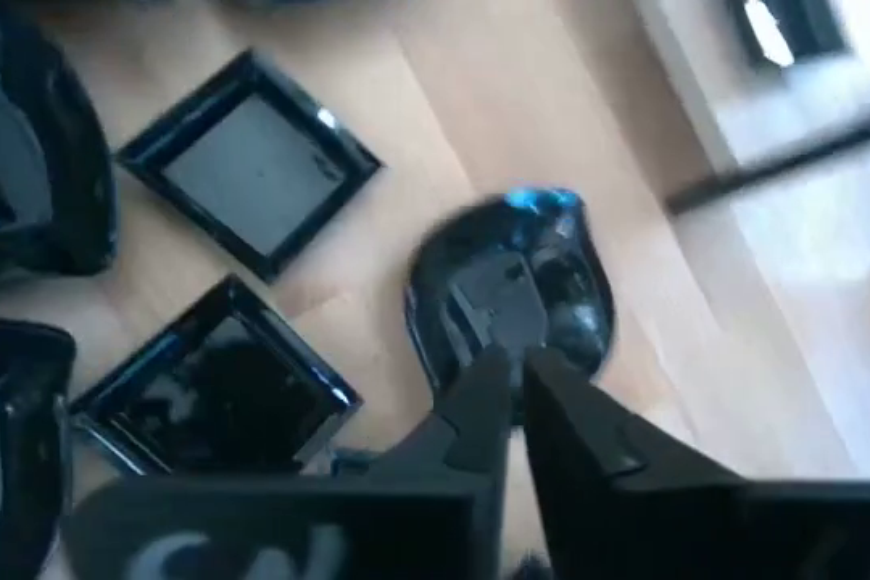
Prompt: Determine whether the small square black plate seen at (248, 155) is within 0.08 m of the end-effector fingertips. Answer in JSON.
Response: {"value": false}

